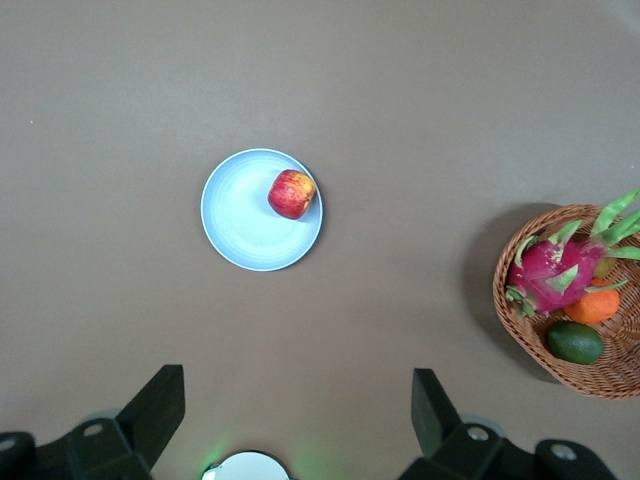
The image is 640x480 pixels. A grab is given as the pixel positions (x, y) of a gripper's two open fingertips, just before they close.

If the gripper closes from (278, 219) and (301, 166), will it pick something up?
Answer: Yes

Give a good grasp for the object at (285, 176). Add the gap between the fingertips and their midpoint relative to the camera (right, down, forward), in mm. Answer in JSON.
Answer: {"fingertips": [[268, 181], [315, 206]], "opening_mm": 82, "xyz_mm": [-48, -77, 601]}

